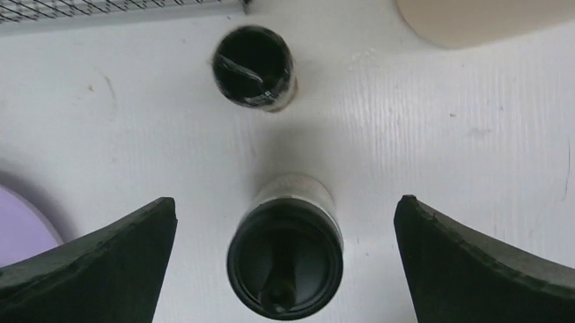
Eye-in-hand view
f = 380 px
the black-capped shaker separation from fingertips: 4.8 centimetres.
